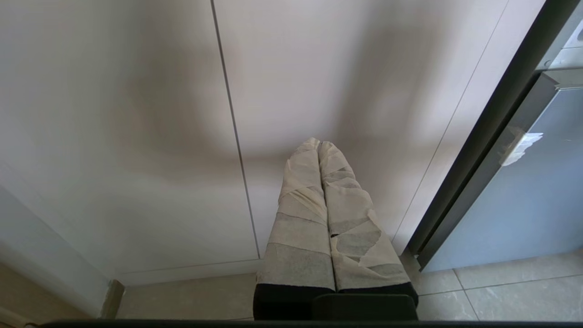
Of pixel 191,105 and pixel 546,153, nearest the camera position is pixel 191,105.
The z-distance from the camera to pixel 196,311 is 97 cm.
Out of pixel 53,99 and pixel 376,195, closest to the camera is pixel 53,99.
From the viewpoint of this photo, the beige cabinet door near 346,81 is 52 cm away.
